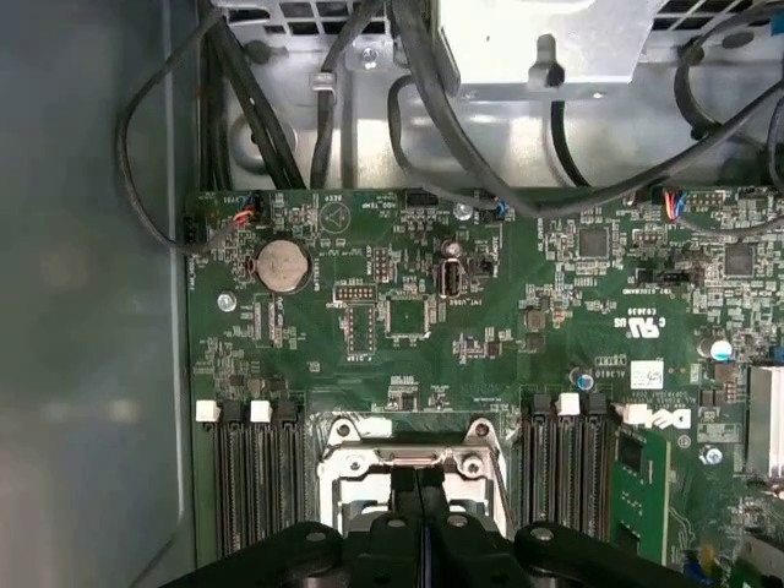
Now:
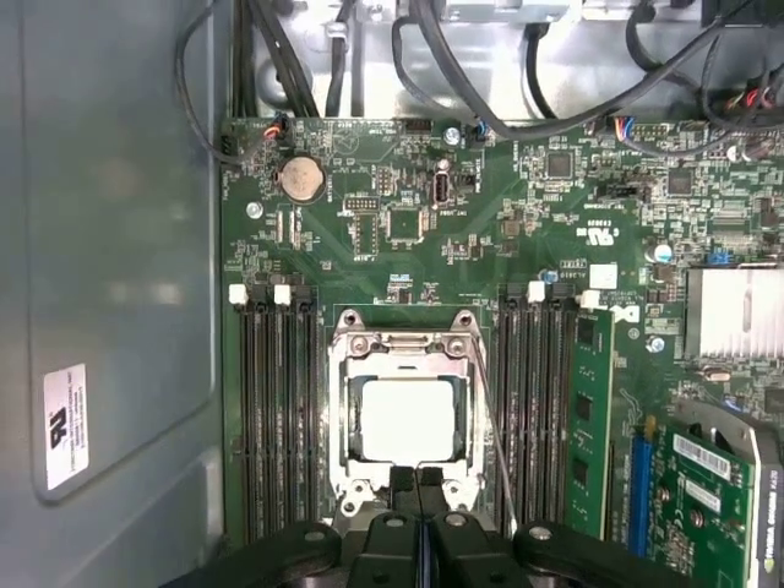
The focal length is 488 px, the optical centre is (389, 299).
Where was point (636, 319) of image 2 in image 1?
[687, 424]
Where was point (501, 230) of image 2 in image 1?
[524, 322]
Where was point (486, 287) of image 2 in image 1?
[507, 390]
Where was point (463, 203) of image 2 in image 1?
[478, 291]
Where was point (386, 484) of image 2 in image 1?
out of view
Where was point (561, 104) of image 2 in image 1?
[593, 166]
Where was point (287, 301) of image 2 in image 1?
[266, 419]
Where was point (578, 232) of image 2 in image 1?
[617, 322]
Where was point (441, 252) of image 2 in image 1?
[452, 350]
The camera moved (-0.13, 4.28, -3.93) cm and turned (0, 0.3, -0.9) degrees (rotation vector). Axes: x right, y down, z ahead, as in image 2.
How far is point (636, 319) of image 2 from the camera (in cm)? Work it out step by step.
Same point in image 1: (687, 424)
Lens distortion: small
Corrected for the turn = (687, 424) rotated by (0, -0.3, 0.9) degrees = (682, 428)
Parallax in y = 428 - 319 = 109 px
Pixels from centre = 428 - 299 = 129 px
Depth = (focal length · move down - pixels from centre · move ahead) / parallax = (488 · 4.28 - 129 · (-3.93)) / 109 = (2088.64 - (-506.97)) / 109 = 2595.61 / 109 = 23.8 cm
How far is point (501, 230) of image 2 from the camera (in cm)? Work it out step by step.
Same point in image 1: (524, 322)
Lens distortion: small
Corrected for the turn = (524, 322) rotated by (0, -0.3, 0.9) degrees = (521, 324)
Parallax in y = 324 - 230 = 94 px
Pixels from centre = 324 - 299 = 25 px
Depth = (focal length · move down - pixels from centre · move ahead) / parallax = (488 · 4.28 - 25 · (-3.93)) / 94 = (2088.64 - (-98.25)) / 94 = 2186.89 / 94 = 23.3 cm
